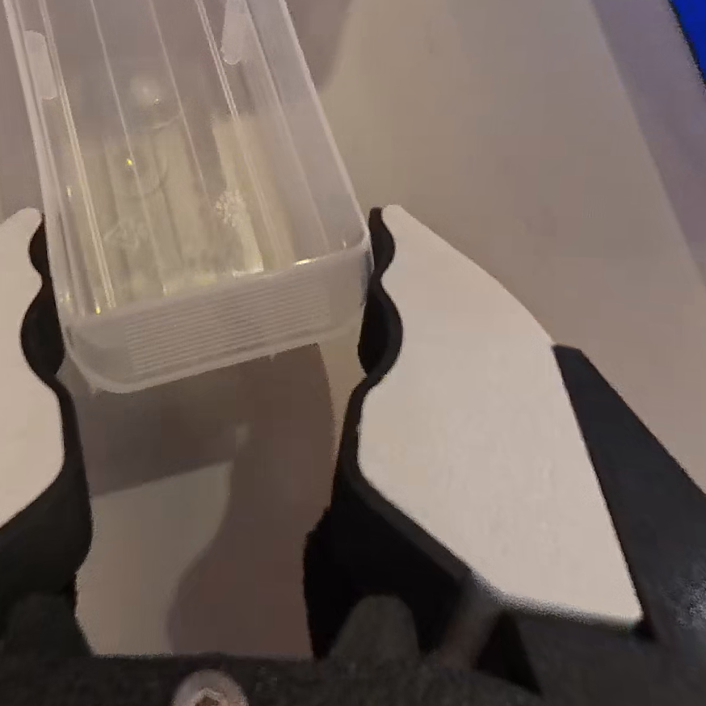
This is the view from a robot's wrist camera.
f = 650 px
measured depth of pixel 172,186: 0.153m.
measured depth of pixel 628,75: 0.229m.
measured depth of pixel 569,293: 0.211m.
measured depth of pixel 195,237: 0.154m.
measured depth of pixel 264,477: 0.175m.
